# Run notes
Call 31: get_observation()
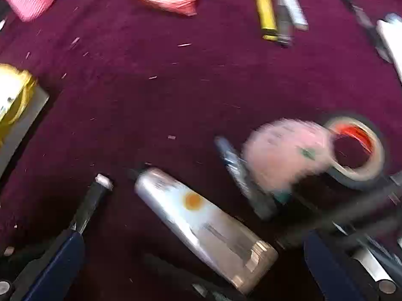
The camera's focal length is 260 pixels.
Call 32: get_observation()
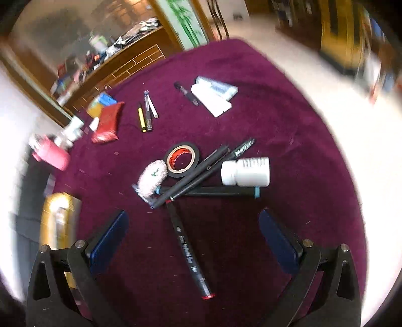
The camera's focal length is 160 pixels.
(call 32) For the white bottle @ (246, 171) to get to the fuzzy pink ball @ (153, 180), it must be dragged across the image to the left.
